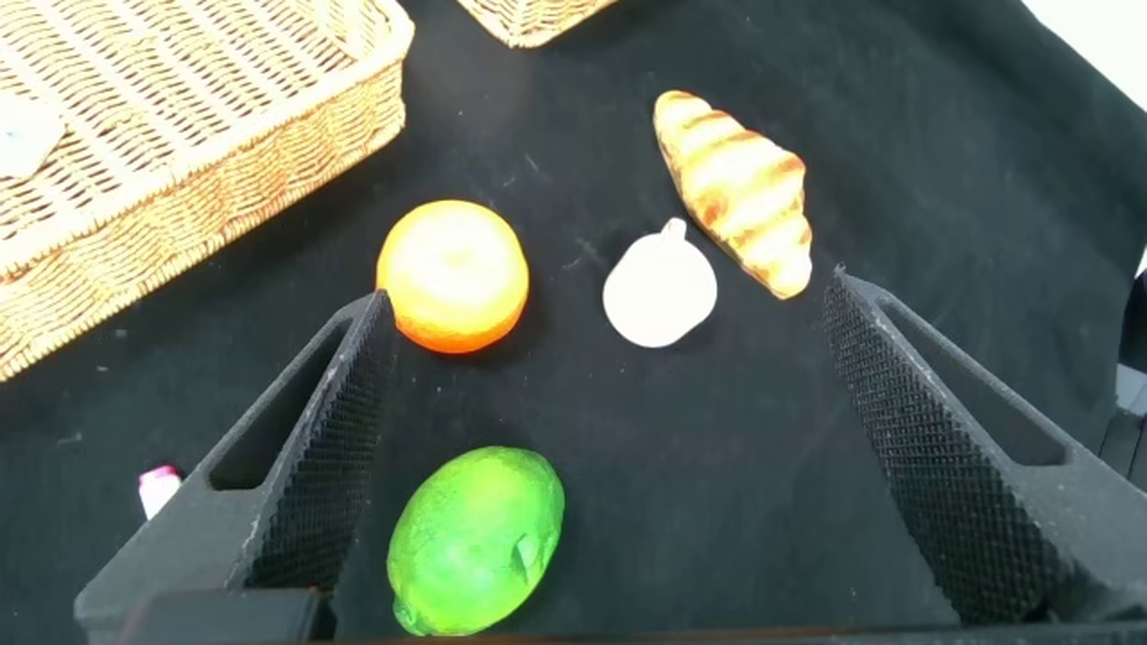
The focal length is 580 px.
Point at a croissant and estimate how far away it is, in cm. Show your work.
Location: (739, 176)
Edge pixels: (657, 100), (809, 252)
Span in pixels = √((809 − 657)² + (252 − 100)²) = 215 px
Actual span ≈ 14.1 cm
Distance = focal length × actual span / span in pixels = 580 × 14.1 / 215 = 38.0 cm
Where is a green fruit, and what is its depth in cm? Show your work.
Location: (479, 522)
Edge pixels: (402, 514), (544, 571)
Span in pixels = √((544 − 402)² + (571 − 514)²) = 153 px
Actual span ≈ 6.1 cm
Distance = focal length × actual span / span in pixels = 580 × 6.1 / 153 = 23.1 cm
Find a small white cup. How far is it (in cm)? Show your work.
Location: (658, 294)
Edge pixels: (610, 318), (707, 260)
Span in pixels = √((707 − 610)² + (318 − 260)²) = 113 px
Actual span ≈ 6.1 cm
Distance = focal length × actual span / span in pixels = 580 × 6.1 / 113 = 31.3 cm
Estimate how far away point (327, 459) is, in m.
0.087
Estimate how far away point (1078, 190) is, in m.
0.499
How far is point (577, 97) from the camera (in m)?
0.396
